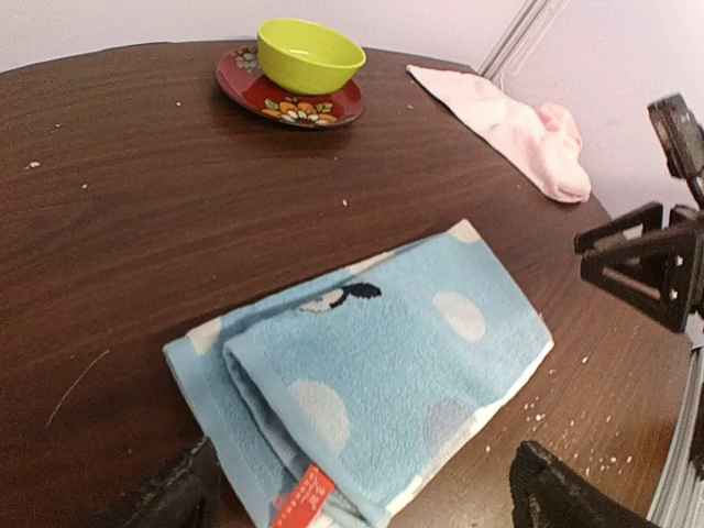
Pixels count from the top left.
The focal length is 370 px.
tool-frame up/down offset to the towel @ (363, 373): 4 centimetres down
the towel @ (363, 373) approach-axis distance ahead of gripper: 9 centimetres
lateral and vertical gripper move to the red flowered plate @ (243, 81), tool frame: 12 centimetres to the left, 13 centimetres up
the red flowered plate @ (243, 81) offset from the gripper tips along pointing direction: 30 centimetres
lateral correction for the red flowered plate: left
